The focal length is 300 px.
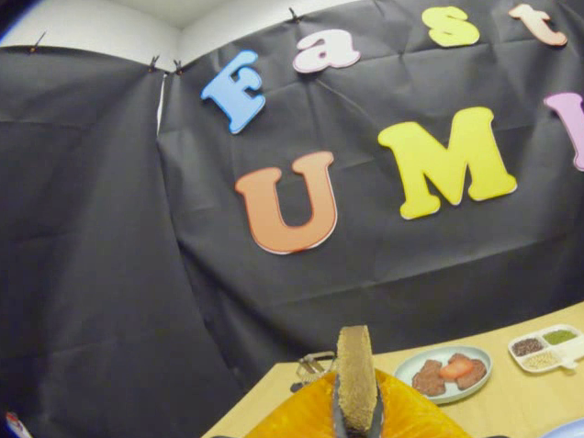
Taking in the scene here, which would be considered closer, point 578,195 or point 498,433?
point 498,433

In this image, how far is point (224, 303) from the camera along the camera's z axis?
947 mm

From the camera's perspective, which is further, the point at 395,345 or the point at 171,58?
the point at 171,58

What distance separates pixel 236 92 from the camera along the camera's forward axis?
3.252 feet

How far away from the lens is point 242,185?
0.95 metres

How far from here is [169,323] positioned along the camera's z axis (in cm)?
81.2

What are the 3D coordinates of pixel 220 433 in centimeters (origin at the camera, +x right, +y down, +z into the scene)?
(-19.7, 50.1, 44.8)

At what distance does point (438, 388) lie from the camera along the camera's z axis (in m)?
0.41

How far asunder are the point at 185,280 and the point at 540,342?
3.339 feet

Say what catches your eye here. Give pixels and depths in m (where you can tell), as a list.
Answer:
- greenish plate [416, 367]: 0.519 m
- white divided dish [581, 347]: 0.291 m
- orange toaster [407, 426]

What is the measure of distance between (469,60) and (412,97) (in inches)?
11.02

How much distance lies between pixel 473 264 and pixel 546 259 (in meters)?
0.24

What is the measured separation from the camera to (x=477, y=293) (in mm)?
683

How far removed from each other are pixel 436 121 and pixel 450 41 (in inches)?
15.44

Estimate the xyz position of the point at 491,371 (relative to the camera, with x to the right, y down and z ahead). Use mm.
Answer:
(366, 344, 401)

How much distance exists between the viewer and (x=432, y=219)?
752mm

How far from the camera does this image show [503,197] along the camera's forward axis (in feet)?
2.22
